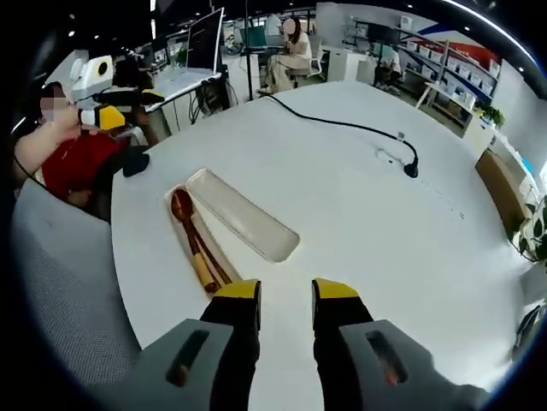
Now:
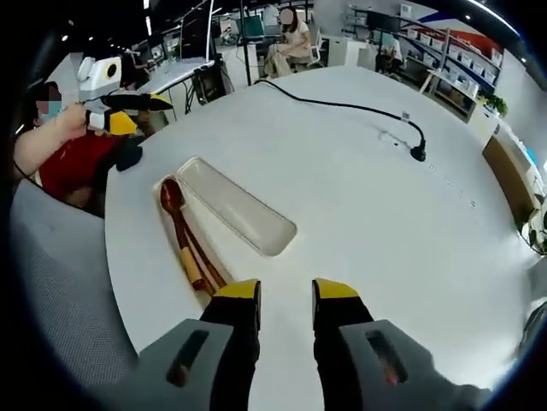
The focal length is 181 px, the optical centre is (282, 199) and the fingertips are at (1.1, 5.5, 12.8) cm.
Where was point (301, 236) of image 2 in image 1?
[303, 245]
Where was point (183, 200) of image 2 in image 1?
[194, 210]
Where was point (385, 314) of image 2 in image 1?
[384, 315]
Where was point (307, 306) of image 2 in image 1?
[308, 310]
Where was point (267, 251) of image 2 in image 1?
[272, 258]
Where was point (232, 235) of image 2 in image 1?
[241, 243]
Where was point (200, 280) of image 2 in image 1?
[212, 283]
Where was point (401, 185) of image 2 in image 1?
[394, 200]
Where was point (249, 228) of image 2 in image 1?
[256, 237]
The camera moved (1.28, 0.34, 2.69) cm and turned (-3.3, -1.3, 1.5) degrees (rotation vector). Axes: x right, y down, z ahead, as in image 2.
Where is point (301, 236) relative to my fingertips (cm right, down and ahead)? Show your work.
Match in image 1: (303, 245)
Lens distortion: small
Corrected for the turn = (303, 245) rotated by (3.3, 1.3, -1.5) degrees = (308, 234)
Parallax in x = 308 - 301 = 7 px, too small to triangulate
Depth ≈ 21.5 cm
Right of the camera = (x - centre x) · depth / focal length = (301 - 282) · 21.5 / 181 = 2.3 cm
Down from the camera = (y - centre y) · depth / focal length = (236 - 199) · 21.5 / 181 = 4.4 cm
Offset = (right, down, depth) - fingertips = (2.3, 4.4, 21.5) - (1.1, 5.5, 12.8) = (1.2, -1.1, 8.7) cm
Would closing now pinch that exact spot? no
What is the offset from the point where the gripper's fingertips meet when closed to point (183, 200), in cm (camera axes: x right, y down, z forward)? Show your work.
Match in image 1: (194, 210)
Lens distortion: too large to triangulate
Depth ≈ 25.2 cm
Right of the camera ≈ -15.5 cm
Down from the camera ≈ 0.2 cm
Offset = (right, down, depth) - fingertips = (-15.5, 0.2, 25.2) - (1.1, 5.5, 12.8) = (-16.6, -5.3, 12.4) cm
Would closing now pinch that exact spot? no
